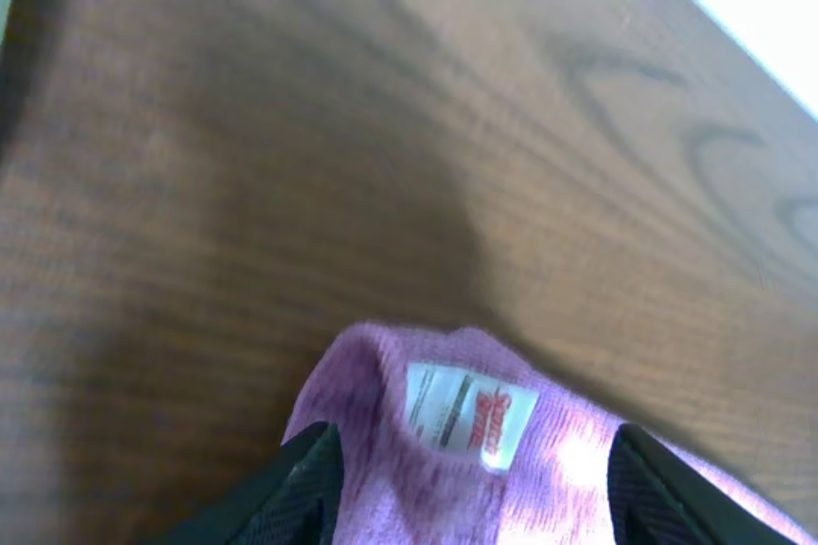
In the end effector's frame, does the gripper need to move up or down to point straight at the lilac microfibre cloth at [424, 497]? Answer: down
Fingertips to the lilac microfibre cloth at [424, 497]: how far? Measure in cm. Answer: 2.3 centimetres
